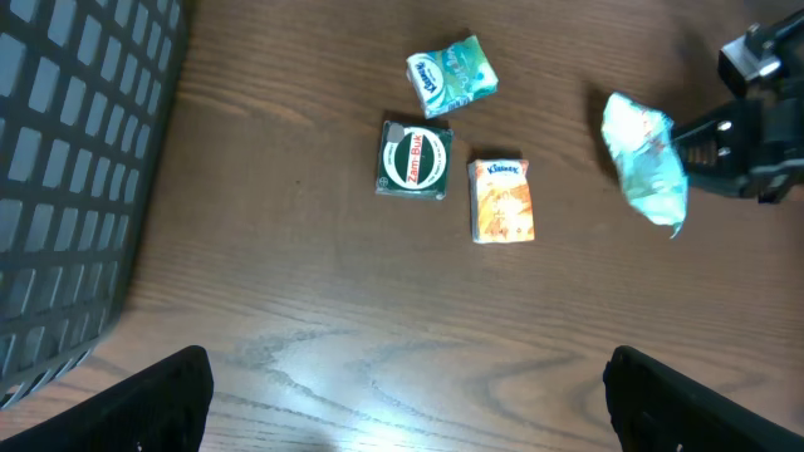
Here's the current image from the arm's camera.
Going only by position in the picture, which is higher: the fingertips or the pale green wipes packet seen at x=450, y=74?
the pale green wipes packet seen at x=450, y=74
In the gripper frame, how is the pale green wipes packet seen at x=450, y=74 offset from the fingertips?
right by 0.039 metres, then up by 0.035 metres, then forward by 0.309 metres
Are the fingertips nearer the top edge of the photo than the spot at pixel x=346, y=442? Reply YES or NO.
YES
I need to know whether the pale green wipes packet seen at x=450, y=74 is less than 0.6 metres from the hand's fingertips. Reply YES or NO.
YES
